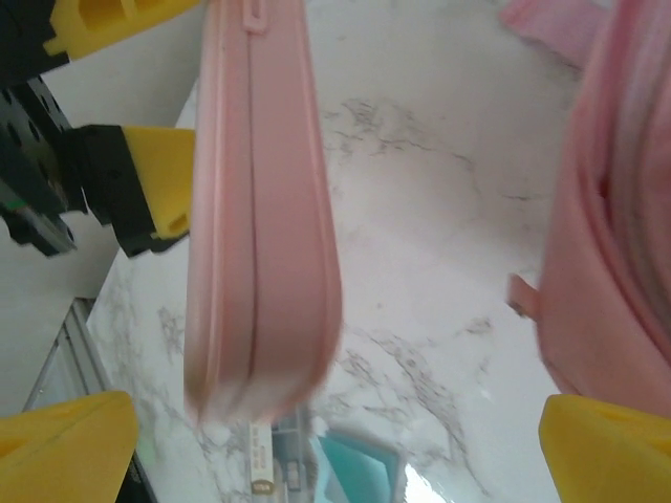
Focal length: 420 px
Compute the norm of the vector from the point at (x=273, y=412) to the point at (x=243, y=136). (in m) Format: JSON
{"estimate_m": 0.061}
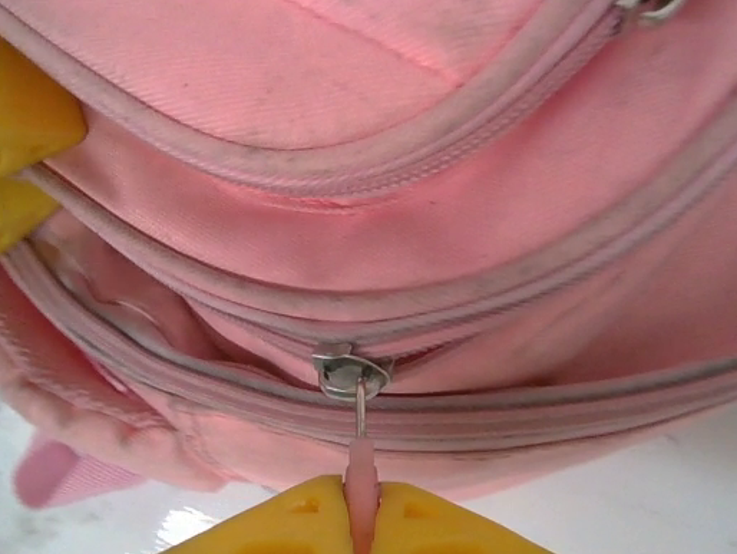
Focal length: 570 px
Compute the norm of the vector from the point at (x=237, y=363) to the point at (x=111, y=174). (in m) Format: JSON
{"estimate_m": 0.052}
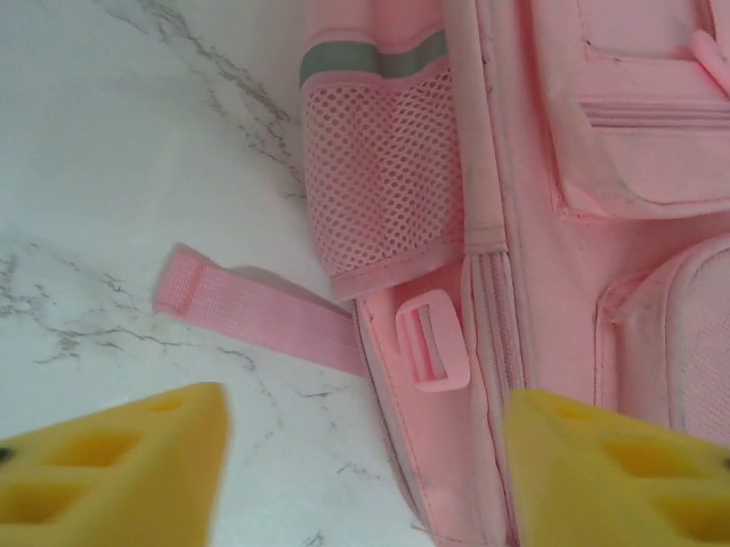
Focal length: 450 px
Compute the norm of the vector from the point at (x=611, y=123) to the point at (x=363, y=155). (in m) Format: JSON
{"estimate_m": 0.086}
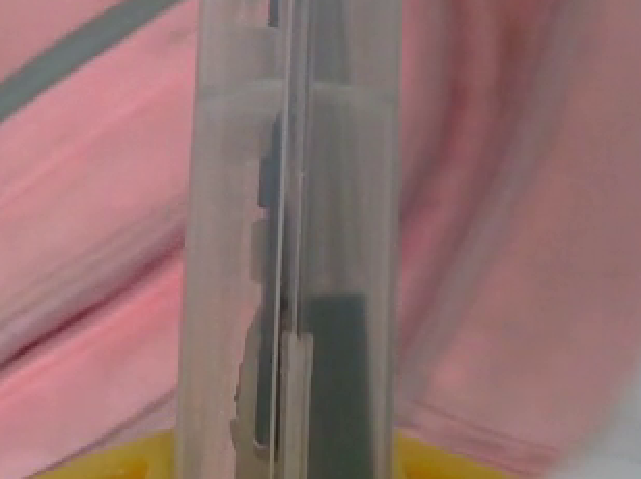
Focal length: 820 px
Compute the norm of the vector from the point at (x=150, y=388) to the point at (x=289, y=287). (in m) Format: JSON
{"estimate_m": 0.154}
